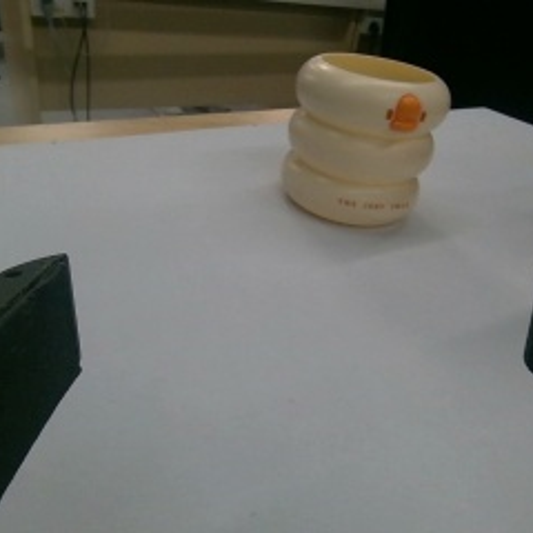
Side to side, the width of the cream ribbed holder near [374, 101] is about 9.8 cm.
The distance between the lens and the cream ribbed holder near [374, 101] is 28.9 cm.
